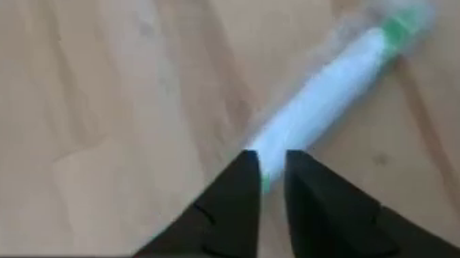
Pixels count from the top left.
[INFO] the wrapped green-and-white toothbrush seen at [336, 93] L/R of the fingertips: right
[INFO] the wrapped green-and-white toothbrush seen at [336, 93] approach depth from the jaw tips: 1.5 centimeters
